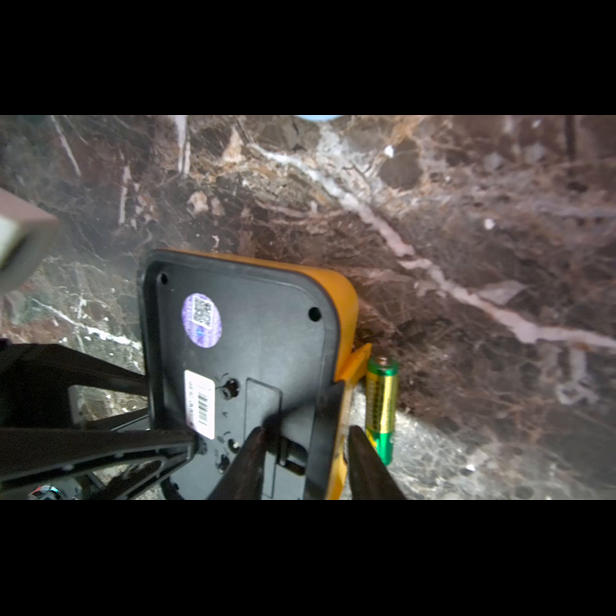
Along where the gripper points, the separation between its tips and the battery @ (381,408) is 0.6 centimetres.
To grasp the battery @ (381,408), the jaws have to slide right.
